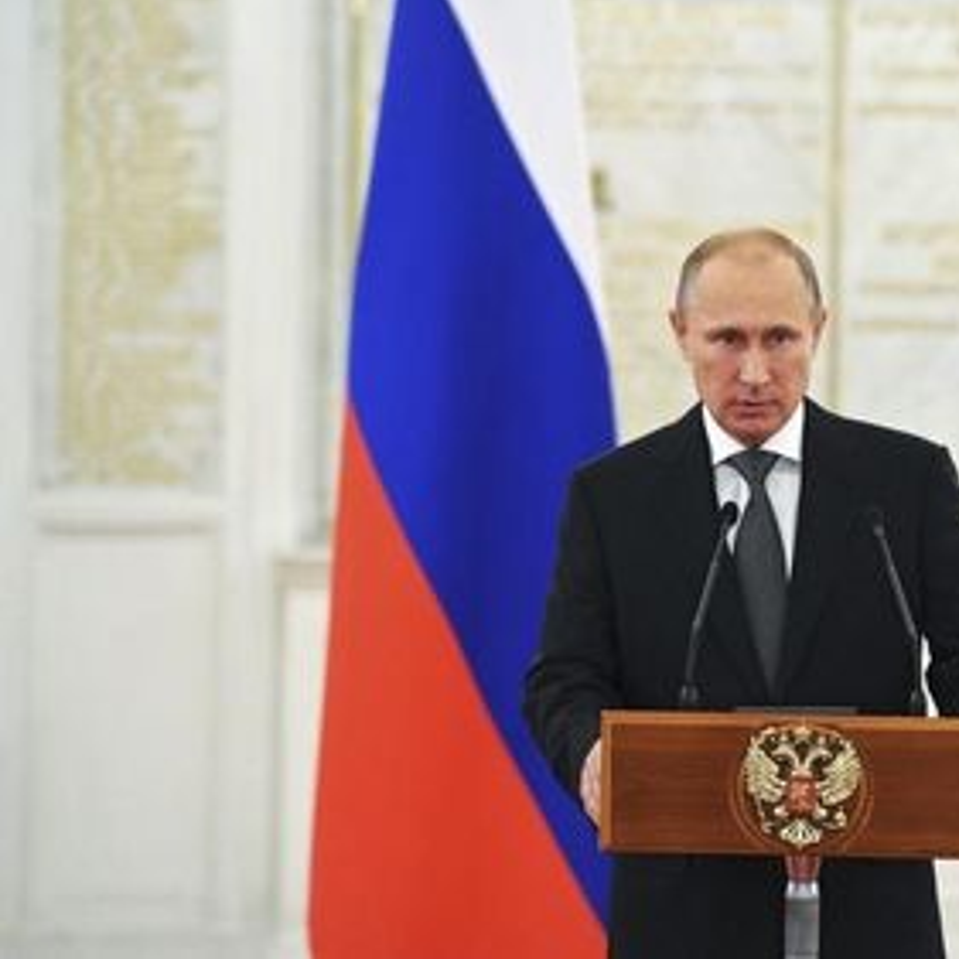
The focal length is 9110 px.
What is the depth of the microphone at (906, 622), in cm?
912.1
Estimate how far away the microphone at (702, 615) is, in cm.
906.5
